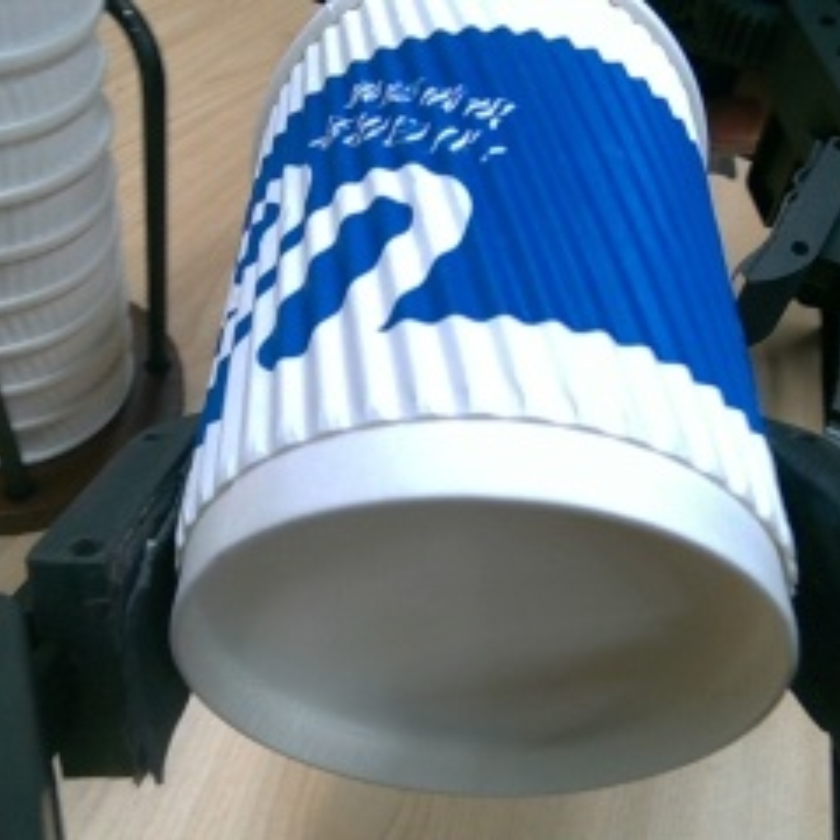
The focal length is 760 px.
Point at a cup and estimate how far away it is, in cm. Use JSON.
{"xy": [484, 621], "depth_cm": 7.1}
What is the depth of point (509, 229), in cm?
6.9
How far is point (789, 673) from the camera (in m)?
0.068
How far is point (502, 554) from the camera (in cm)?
6.3
